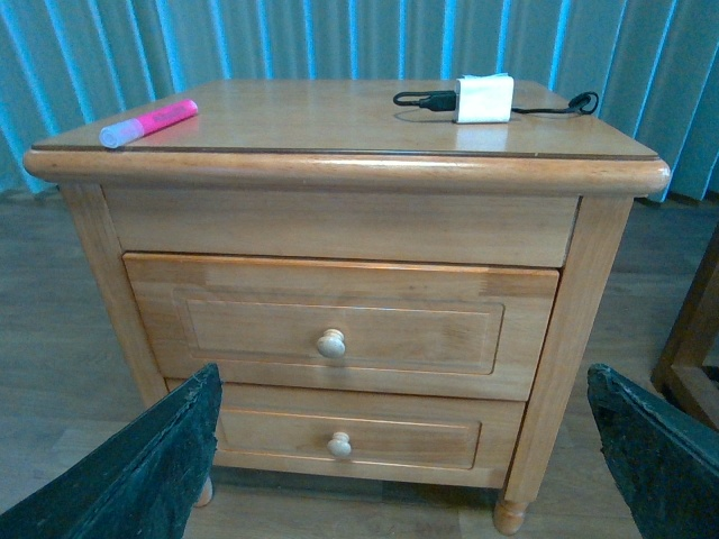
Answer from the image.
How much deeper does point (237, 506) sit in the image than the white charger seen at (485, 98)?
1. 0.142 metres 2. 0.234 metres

2.

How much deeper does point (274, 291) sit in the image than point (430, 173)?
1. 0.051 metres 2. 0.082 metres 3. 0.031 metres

2.

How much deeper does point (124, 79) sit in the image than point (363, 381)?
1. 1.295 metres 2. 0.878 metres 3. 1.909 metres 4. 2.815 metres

2.

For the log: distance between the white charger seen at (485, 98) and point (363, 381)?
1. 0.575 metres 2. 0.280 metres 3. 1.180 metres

2.

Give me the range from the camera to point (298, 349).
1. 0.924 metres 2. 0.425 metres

2.

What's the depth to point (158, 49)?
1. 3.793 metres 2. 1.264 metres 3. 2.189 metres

2.

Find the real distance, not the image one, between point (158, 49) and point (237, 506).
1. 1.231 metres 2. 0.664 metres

1.

